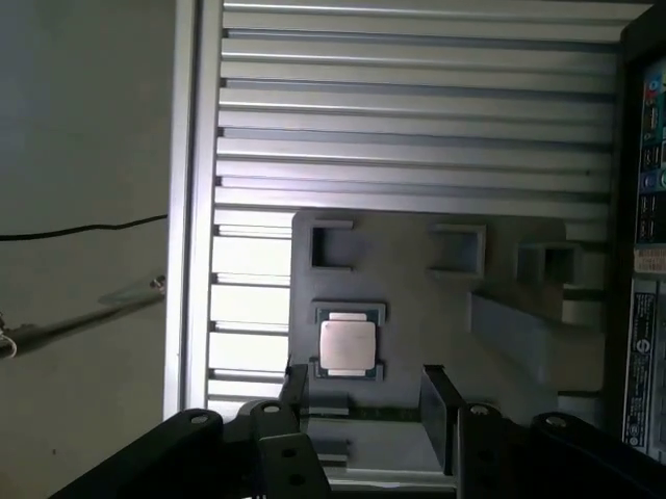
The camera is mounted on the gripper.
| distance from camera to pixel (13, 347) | 43 centimeters. |
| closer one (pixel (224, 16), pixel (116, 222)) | Pixel (224, 16). |
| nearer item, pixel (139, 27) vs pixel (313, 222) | Pixel (313, 222). |
